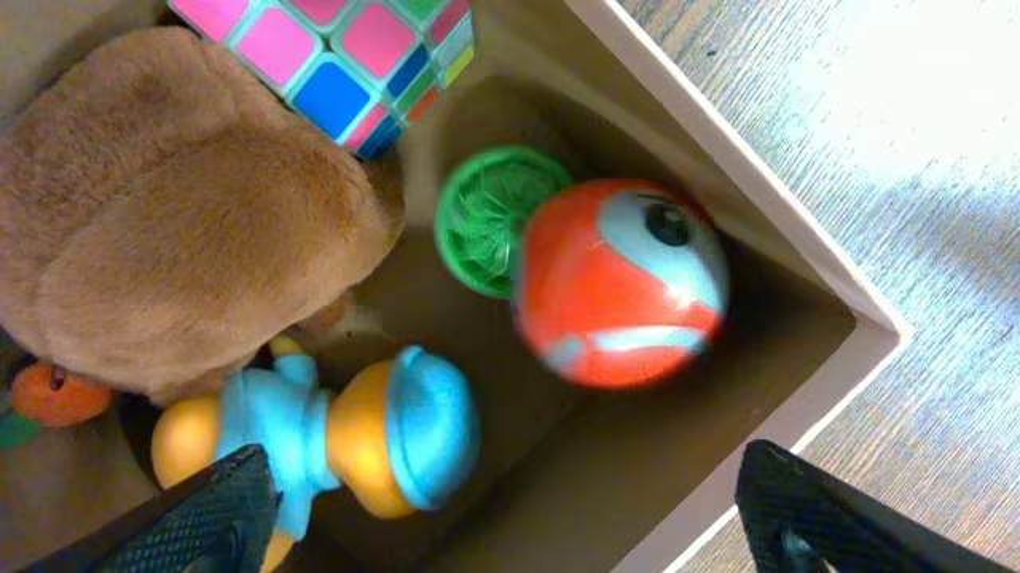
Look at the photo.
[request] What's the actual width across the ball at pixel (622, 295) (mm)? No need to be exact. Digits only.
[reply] 57
